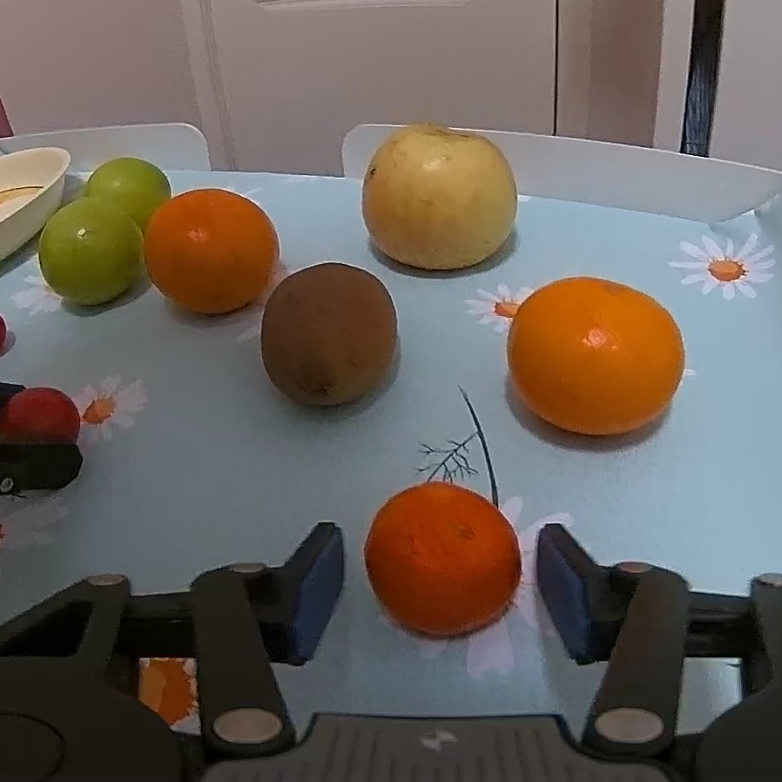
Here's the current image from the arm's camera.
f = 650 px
1. Estimate the small mandarin at pixel <442, 559>'s real width, not how big it looks in the image.
around 3.8 cm
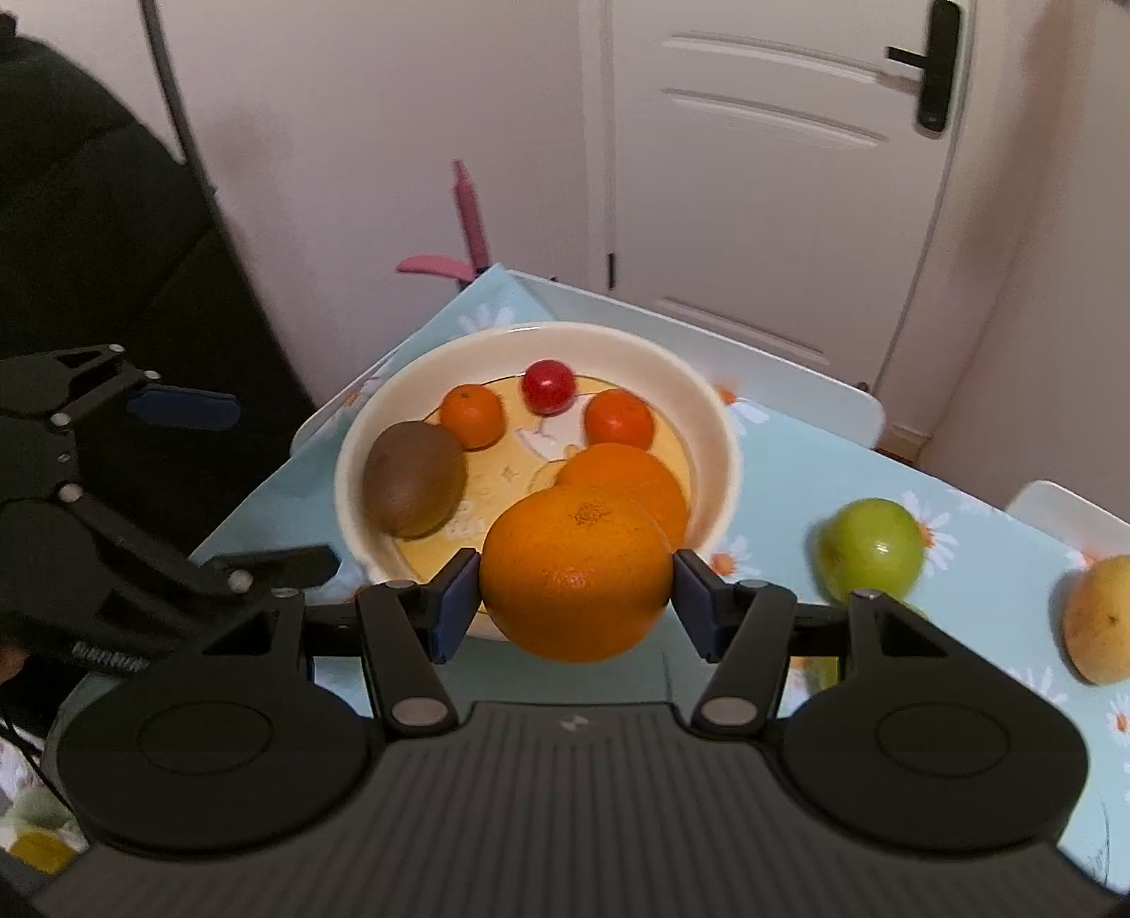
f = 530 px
2. Estimate the red cherry tomato at pixel <548, 385>'s real width, not how big it looks in the image.
around 3.1 cm
